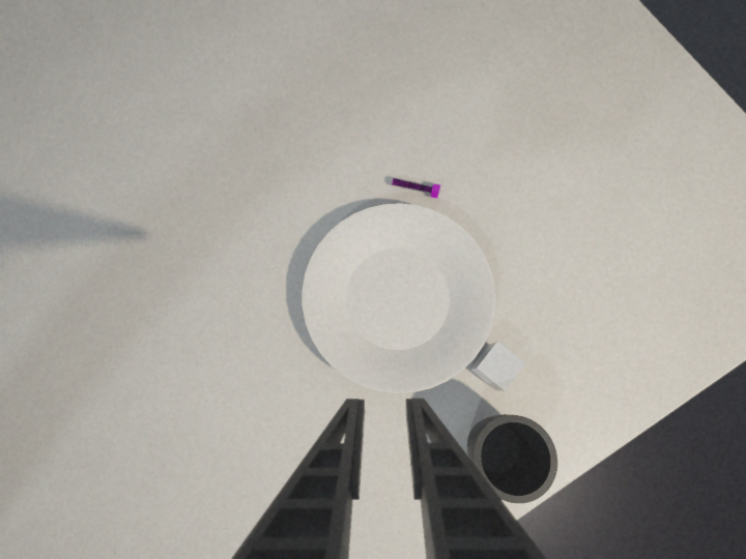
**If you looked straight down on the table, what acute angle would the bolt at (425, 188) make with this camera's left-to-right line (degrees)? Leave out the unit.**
14

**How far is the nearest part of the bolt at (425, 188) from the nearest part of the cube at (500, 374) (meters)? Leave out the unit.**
0.14

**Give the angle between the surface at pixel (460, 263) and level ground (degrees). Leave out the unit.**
32

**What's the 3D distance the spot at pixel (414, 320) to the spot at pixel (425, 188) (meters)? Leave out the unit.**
0.12

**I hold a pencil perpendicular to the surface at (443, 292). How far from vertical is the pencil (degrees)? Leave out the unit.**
1

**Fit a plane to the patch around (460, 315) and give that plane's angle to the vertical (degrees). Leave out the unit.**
62

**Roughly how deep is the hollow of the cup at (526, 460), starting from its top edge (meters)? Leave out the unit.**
0.05

